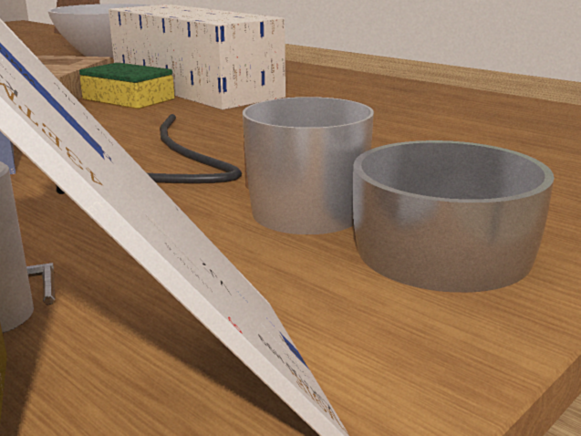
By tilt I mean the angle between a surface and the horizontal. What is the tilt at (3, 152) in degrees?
90 degrees
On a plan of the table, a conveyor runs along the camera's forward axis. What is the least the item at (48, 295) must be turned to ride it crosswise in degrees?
71 degrees
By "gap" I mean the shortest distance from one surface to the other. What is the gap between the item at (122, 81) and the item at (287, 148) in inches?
12 inches
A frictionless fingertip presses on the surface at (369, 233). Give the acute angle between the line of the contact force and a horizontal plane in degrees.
5 degrees
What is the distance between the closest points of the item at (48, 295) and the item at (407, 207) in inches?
6 inches
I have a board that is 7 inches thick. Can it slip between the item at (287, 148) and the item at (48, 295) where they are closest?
no
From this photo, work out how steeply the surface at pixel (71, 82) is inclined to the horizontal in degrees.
90 degrees
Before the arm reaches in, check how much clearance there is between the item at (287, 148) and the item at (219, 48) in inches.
10 inches
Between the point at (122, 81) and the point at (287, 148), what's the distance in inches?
15 inches
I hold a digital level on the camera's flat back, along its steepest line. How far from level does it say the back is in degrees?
67 degrees
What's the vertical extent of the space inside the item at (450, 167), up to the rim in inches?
2 inches
